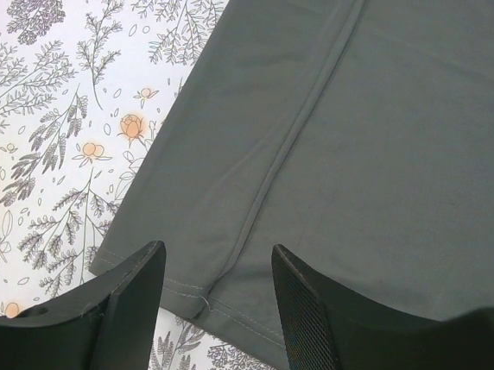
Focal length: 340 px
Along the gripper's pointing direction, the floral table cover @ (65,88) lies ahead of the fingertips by 7 inches.
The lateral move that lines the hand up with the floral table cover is 5 inches left.
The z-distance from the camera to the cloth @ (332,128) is 10 inches.
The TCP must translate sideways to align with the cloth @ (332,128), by 3 inches right.
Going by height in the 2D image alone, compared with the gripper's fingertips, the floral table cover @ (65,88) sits higher.
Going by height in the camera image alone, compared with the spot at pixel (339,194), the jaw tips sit lower.
